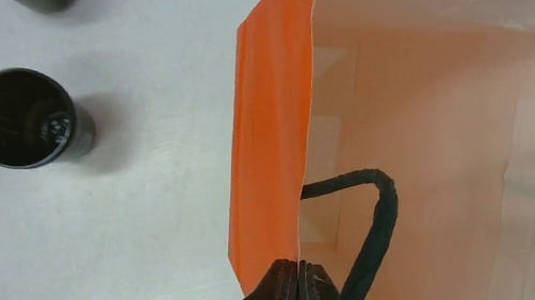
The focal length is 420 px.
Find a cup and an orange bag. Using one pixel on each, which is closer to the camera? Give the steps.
Cup: at (26, 123), depth: about 39.3 cm
Orange bag: at (485, 138), depth: about 33.9 cm
Comparison: 33.9 < 39.3
Answer: orange bag
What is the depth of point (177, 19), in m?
0.470
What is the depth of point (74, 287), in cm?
46.7
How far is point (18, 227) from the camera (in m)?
0.459
